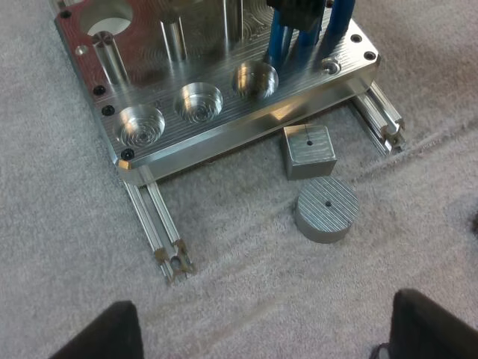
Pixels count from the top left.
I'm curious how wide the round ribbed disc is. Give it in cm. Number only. 4.7
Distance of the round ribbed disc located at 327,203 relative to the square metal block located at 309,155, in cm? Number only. 4.7
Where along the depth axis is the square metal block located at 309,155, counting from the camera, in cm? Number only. 38.9
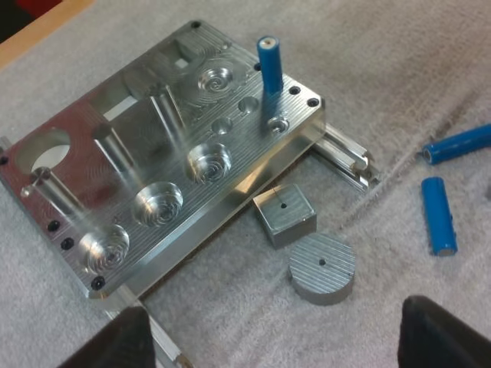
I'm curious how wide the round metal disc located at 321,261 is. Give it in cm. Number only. 4.8
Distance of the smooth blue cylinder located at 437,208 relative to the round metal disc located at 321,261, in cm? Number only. 10.6
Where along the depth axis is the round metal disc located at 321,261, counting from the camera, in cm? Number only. 35.4
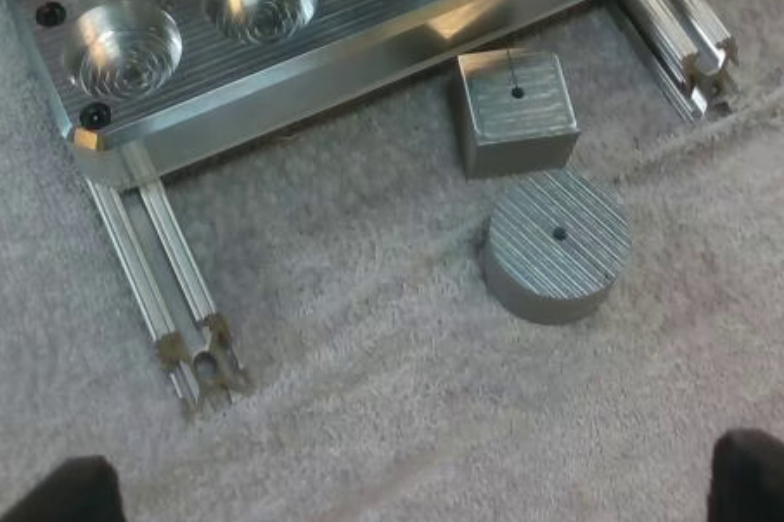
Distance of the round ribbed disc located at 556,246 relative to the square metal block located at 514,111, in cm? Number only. 5.5
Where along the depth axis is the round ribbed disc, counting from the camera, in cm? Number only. 36.8
